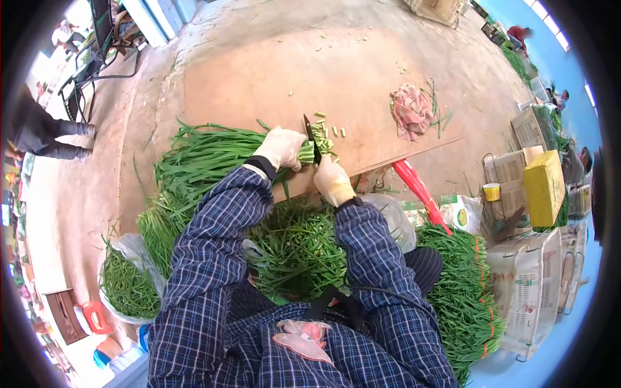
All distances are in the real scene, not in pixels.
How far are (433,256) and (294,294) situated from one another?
440mm

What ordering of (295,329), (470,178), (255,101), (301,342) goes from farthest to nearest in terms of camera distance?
(470,178) → (255,101) → (295,329) → (301,342)

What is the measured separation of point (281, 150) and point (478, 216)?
1.301 meters

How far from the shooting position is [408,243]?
2.015 feet

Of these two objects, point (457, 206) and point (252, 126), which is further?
point (457, 206)

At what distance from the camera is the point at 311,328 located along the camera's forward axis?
0.878ft

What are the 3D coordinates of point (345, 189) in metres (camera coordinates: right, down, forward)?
(0.079, -0.013, 0.380)

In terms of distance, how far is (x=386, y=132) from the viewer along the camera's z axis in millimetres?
523

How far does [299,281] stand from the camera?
1.969ft

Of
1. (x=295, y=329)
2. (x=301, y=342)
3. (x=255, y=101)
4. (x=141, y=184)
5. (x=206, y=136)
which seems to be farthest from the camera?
(x=141, y=184)

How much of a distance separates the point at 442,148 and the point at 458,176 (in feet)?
0.680

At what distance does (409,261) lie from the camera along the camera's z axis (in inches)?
16.76

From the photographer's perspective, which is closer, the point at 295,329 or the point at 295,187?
the point at 295,329

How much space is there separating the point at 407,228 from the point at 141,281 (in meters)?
1.191

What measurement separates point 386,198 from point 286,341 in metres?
0.559

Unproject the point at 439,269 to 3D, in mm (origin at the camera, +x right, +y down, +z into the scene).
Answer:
(336, 183, 385)

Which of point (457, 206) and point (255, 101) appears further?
point (457, 206)

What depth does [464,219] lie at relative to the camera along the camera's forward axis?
3.043 feet

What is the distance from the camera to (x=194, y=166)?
0.449 metres

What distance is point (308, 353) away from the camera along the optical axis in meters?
0.187

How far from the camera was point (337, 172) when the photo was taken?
0.418m

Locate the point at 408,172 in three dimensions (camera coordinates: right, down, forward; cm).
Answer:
(30.5, -7.0, 52.3)

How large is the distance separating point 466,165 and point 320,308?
126.0 cm
